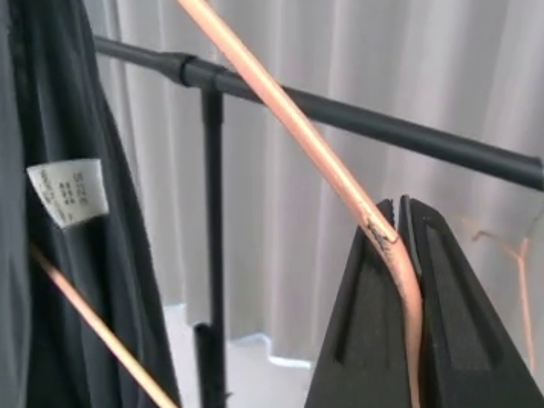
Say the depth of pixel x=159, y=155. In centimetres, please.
About 165.1cm
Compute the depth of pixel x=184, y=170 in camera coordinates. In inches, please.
About 63.0in
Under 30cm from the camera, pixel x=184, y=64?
No
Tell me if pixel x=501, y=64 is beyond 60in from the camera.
No
